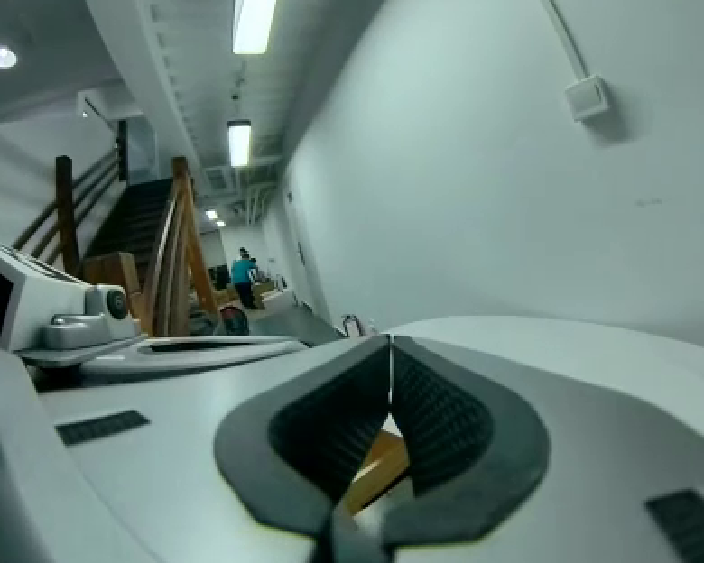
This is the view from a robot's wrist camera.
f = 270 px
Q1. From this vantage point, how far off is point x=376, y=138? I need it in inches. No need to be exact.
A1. About 51 in

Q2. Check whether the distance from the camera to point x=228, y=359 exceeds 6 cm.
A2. Yes

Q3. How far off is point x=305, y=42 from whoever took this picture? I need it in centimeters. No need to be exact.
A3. About 154 cm

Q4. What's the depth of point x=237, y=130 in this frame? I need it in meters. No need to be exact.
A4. About 2.18 m

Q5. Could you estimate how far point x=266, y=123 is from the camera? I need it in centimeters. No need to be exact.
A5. About 282 cm

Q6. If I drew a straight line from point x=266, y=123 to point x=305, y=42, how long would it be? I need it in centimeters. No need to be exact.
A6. About 144 cm

